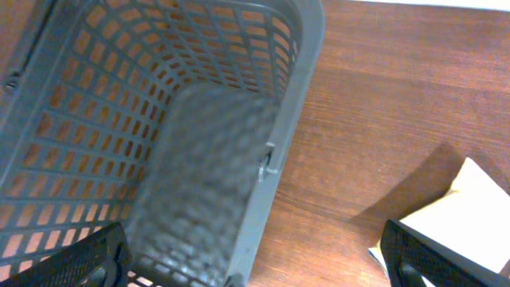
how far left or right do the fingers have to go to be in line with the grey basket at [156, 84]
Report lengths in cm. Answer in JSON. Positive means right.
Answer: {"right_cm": -17.5}
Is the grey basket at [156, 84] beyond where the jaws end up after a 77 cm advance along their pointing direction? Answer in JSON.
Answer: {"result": false}
